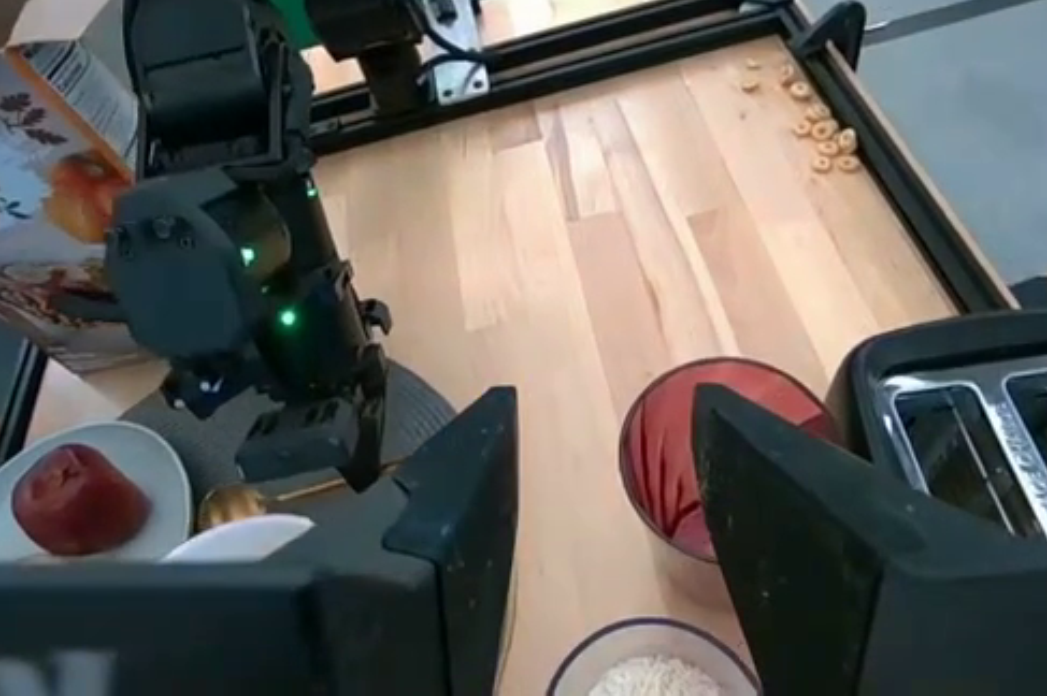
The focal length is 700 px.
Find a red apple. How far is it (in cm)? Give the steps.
Pixel: (82, 510)
Edges: (36, 464), (118, 546)
Size in the image = sqrt((118 - 36)^2 + (546 - 464)^2) = 116 px
Physical size ≈ 7.4 cm
Depth = focal length * physical size / size in the image = 700 * 7.4 / 116 = 44.7 cm
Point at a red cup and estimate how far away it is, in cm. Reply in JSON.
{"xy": [654, 458], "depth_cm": 32.5}
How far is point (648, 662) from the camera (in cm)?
30.4
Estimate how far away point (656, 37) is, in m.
0.675
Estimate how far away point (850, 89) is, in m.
0.589
